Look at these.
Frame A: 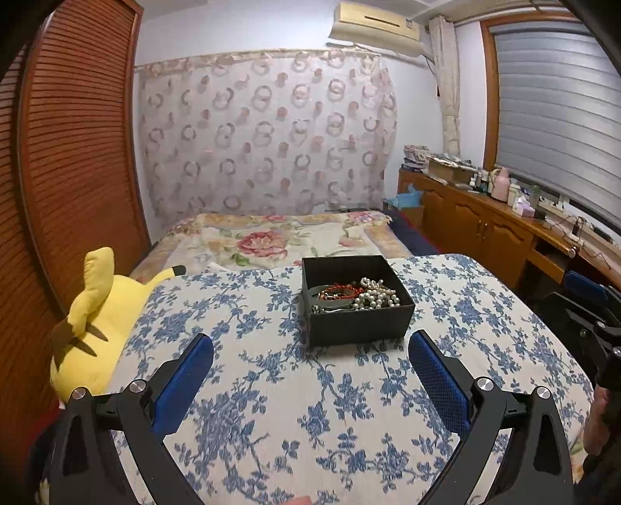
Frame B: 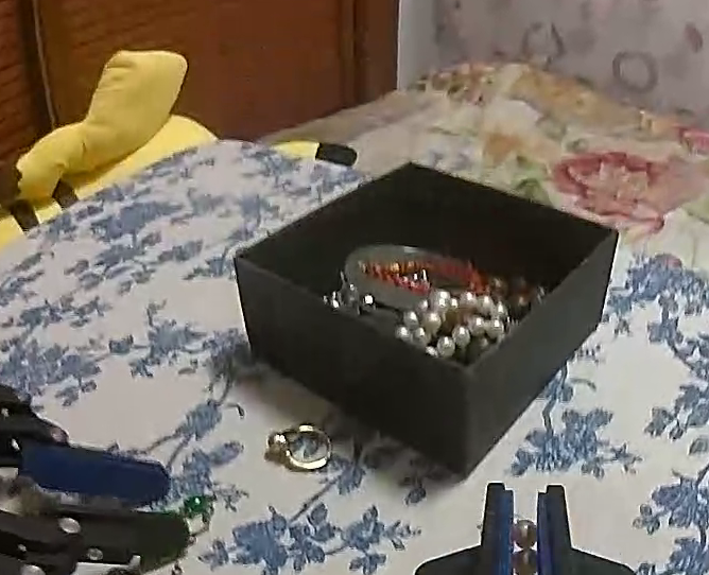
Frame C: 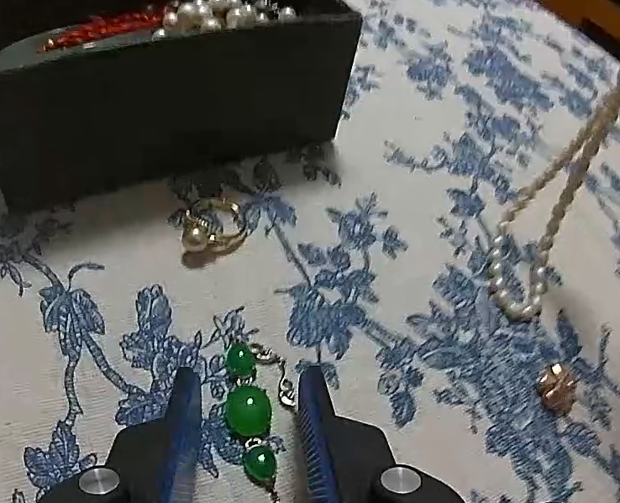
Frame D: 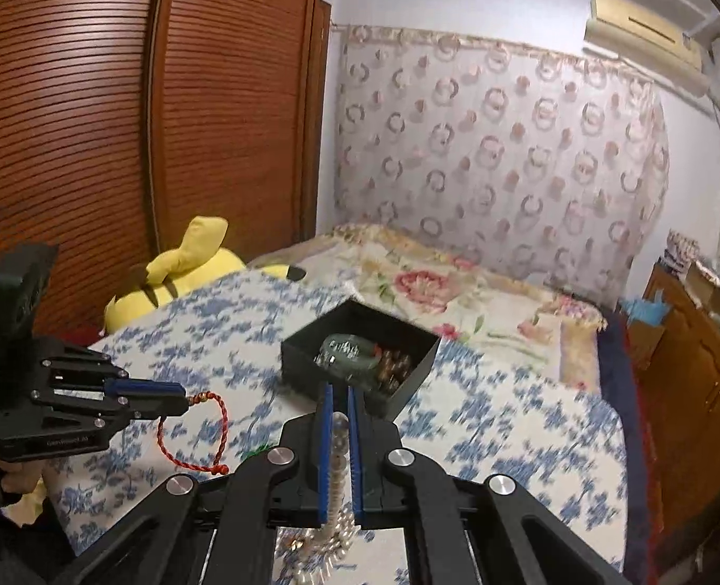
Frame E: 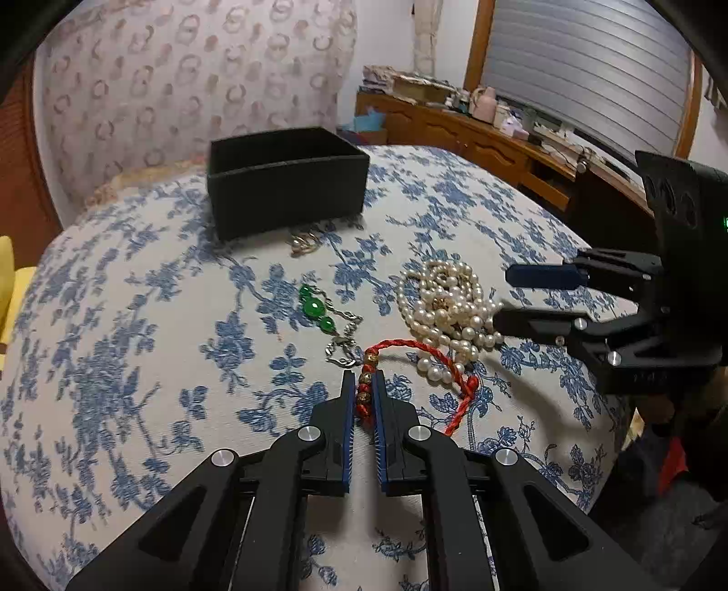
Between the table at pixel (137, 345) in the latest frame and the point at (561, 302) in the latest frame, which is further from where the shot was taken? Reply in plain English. The point at (561, 302) in the latest frame, I'd say.
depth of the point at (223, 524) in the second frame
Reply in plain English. That's 0.240 m.
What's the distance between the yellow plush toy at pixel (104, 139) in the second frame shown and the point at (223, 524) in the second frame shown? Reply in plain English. They're about 0.581 m apart.
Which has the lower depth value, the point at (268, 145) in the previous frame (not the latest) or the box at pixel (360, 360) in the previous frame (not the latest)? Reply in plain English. the box at pixel (360, 360) in the previous frame (not the latest)
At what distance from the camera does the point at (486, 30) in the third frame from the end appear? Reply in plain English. Approximately 0.320 m.
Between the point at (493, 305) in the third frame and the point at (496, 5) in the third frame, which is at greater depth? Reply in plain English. My answer is the point at (496, 5) in the third frame.
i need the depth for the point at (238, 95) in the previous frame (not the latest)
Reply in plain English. The depth is 0.921 m.
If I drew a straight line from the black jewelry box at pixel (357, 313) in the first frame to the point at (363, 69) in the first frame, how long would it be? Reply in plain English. About 2.283 m, straight-line.
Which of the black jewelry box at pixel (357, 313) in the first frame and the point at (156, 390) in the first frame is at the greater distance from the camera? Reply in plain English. My answer is the black jewelry box at pixel (357, 313) in the first frame.
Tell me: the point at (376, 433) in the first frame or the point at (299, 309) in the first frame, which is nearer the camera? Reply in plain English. The point at (376, 433) in the first frame, by the look of it.
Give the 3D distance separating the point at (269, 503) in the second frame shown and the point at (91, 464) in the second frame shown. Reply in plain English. It comes to 0.072 m.
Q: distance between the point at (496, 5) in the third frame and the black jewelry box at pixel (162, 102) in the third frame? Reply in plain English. Roughly 0.326 m.
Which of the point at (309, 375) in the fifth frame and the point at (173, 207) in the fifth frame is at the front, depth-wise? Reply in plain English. It looks like the point at (309, 375) in the fifth frame is nearer.
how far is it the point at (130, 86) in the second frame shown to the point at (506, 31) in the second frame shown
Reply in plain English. Somewhere around 1.763 m.
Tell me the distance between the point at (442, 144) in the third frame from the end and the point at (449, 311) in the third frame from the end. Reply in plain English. 0.089 m
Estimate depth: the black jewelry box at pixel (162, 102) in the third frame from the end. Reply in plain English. Roughly 0.151 m from the viewpoint.
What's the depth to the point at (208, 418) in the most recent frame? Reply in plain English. Approximately 0.111 m.
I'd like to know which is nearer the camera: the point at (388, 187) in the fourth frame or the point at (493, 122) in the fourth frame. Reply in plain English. the point at (493, 122) in the fourth frame
